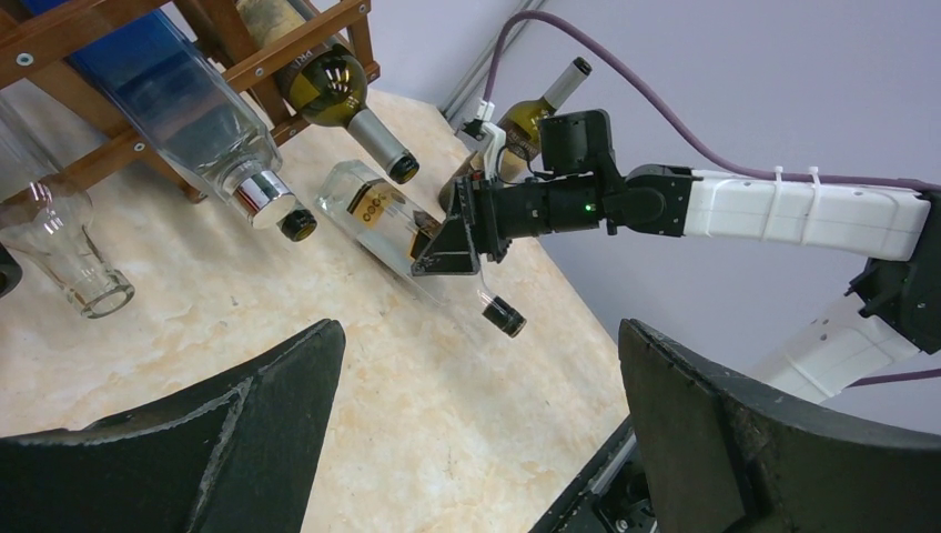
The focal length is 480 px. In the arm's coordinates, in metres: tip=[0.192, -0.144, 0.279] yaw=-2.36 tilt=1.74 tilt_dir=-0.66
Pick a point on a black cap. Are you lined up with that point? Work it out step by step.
Black cap: at (504, 317)
Where the gripper would land if lowered straight down: below the picture
Error right in the picture ≈ 0.186 m
Error up in the picture ≈ 0.291 m
Picture right, in the arm's axes = (cos(yaw), sin(yaw)) = (cos(-2.36), sin(-2.36)) = (-0.710, -0.704)
Picture up, in the arm's axes = (-sin(yaw), cos(yaw)) = (0.704, -0.710)
Move = error right × picture right + error up × picture up = 0.186 × (-0.710, -0.704) + 0.291 × (0.704, -0.710) = (0.073, -0.338) m
New position = tip + move = (0.192, -0.144) + (0.073, -0.338) = (0.265, -0.482) m
Length of the move = √(0.073² + (-0.338)²) = 0.346 m
Lined up (within 0.02 m)? 0.346 ≥ 0.02, so no
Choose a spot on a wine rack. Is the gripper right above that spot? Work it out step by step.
Wine rack: at (43, 38)
Where the gripper would land if lowered straight down: below the picture
Error right in the picture ≈ -0.211 m
Error up in the picture ≈ 0.160 m
Picture right, in the arm's axes = (cos(yaw), sin(yaw)) = (cos(-2.36), sin(-2.36)) = (-0.710, -0.704)
Picture up, in the arm's axes = (-sin(yaw), cos(yaw)) = (0.704, -0.710)
Move = error right × picture right + error up × picture up = -0.211 × (-0.710, -0.704) + 0.160 × (0.704, -0.710) = (0.262, 0.035) m
New position = tip + move = (0.192, -0.144) + (0.262, 0.035) = (0.454, -0.109) m
Length of the move = √(0.262² + 0.035²) = 0.264 m
Lined up (within 0.02 m)? 0.264 ≥ 0.02, so no
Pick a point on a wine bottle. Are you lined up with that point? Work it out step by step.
Wine bottle: at (383, 221)
Where the gripper would land if lowered straight down: below the picture
Error right in the picture ≈ 0.021 m
Error up in the picture ≈ 0.348 m
Picture right, in the arm's axes = (cos(yaw), sin(yaw)) = (cos(-2.36), sin(-2.36)) = (-0.710, -0.704)
Picture up, in the arm's axes = (-sin(yaw), cos(yaw)) = (0.704, -0.710)
Move = error right × picture right + error up × picture up = 0.021 × (-0.710, -0.704) + 0.348 × (0.704, -0.710) = (0.230, -0.262) m
New position = tip + move = (0.192, -0.144) + (0.230, -0.262) = (0.422, -0.406) m
Length of the move = √(0.230² + (-0.262)²) = 0.349 m
Lined up (within 0.02 m)? 0.349 ≥ 0.02, so no
